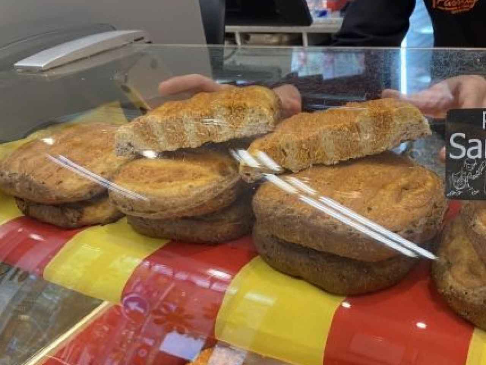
farthest of the point at (x=360, y=212) and the point at (x=50, y=276) = point at (x=50, y=276)
closer: the point at (x=469, y=186) or the point at (x=213, y=106) = point at (x=469, y=186)
depth of the toasted bread crust at (x=361, y=195) (centimeters) = 105
